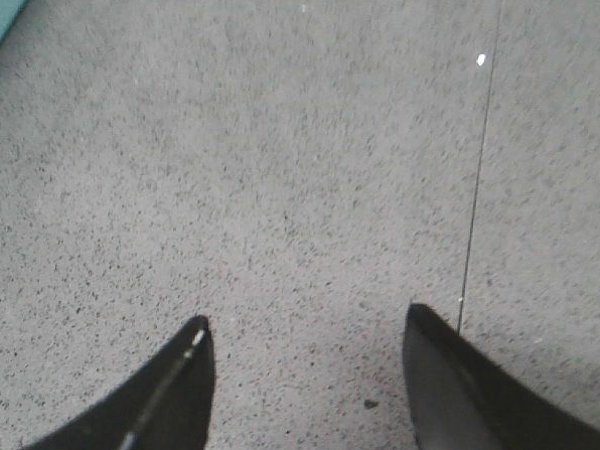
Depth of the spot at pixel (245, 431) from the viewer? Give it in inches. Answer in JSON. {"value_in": 11.0}
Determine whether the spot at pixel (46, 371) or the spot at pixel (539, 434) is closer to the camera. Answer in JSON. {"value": "spot at pixel (539, 434)"}
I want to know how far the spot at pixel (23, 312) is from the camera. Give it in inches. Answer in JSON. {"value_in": 12.9}
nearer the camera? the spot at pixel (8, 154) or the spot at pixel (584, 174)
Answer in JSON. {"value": "spot at pixel (584, 174)"}
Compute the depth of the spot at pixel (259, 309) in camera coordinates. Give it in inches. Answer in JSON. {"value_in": 12.1}
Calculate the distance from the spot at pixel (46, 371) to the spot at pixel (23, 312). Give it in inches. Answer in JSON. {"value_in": 1.8}
